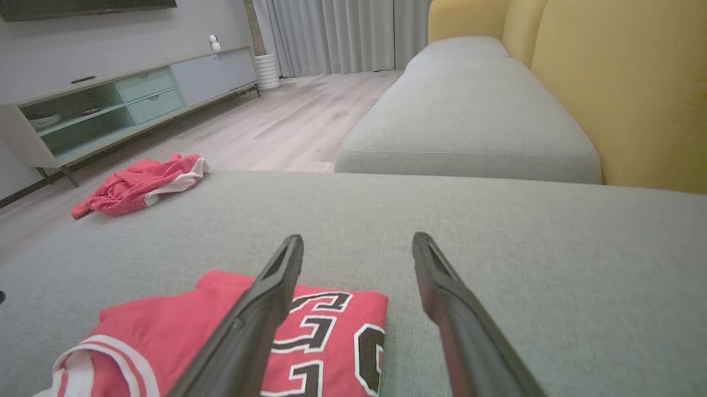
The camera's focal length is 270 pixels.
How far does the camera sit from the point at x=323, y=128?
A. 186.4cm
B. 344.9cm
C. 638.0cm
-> A
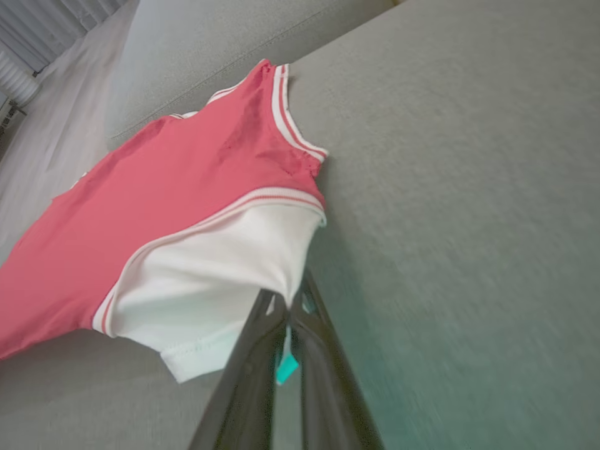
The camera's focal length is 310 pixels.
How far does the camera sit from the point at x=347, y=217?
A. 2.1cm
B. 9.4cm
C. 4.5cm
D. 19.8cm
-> D
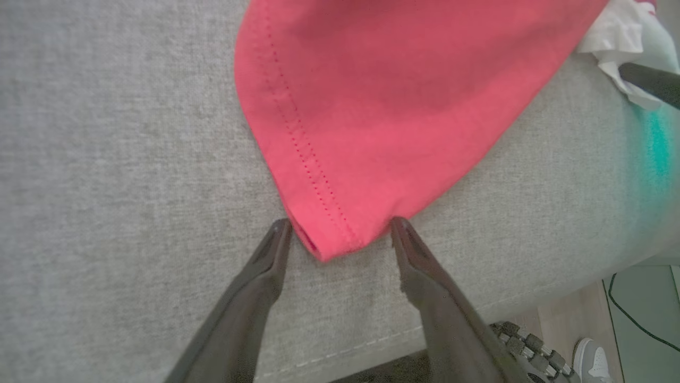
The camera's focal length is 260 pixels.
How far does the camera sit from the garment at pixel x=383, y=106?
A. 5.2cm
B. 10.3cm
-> B
